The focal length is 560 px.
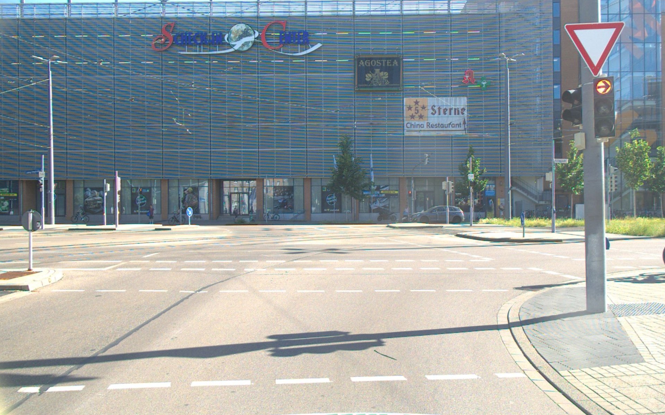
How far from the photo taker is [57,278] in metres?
10.7

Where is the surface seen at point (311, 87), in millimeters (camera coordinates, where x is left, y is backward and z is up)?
(2371, -62529, 12673)

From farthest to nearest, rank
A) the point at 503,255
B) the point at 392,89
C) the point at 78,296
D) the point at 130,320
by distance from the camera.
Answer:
the point at 392,89 > the point at 503,255 > the point at 78,296 > the point at 130,320

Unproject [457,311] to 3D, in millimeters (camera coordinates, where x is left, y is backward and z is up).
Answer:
(-1850, -8316, -1472)

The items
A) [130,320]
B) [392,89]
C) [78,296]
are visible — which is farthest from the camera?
[392,89]

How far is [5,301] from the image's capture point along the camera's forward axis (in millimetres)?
8646

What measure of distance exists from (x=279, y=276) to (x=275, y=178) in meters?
51.4

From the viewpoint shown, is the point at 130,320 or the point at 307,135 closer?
the point at 130,320

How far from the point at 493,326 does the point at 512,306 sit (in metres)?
1.81

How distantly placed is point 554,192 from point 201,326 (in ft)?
220

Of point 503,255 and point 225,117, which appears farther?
point 225,117

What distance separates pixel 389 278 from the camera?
11680mm

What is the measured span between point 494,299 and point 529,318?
5.36 ft

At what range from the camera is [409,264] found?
46.7 ft

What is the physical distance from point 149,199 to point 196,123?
31.9 feet

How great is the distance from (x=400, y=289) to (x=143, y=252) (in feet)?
32.6

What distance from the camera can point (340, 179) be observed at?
5345 centimetres

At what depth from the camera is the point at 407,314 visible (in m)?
8.02

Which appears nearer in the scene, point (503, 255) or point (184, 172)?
point (503, 255)

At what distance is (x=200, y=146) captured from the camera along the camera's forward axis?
6290cm

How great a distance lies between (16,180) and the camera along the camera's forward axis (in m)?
63.4

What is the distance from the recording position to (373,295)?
9596mm

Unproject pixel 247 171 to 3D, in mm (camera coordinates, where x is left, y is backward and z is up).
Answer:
(9481, -62936, 3795)
